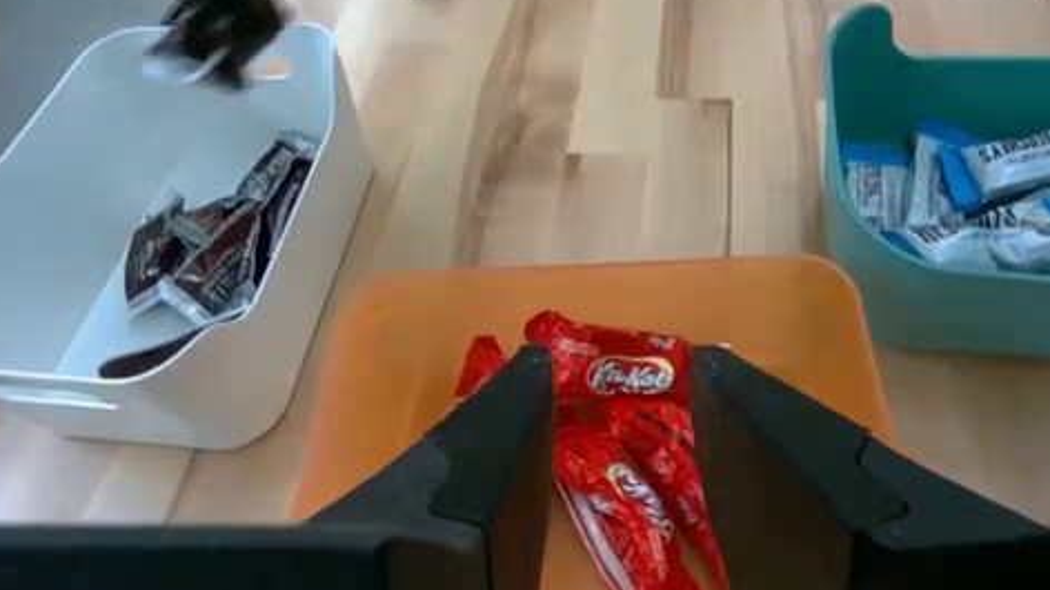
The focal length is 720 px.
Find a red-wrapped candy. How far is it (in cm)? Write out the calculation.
Location: (612, 361)
Endpoints: (603, 396), (610, 328)
Span in pixels = √((610 - 603)² + (396 - 328)²) = 68 px
True span ≈ 2.6 cm
Distance = focal length · true span / span in pixels = 720 · 2.6 / 68 = 27.5 cm
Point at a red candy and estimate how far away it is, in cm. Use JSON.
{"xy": [623, 522], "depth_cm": 25.2}
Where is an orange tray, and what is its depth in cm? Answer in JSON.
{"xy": [766, 306], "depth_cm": 27.1}
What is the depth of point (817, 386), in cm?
28.2
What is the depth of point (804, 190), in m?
0.354
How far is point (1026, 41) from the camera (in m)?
0.398
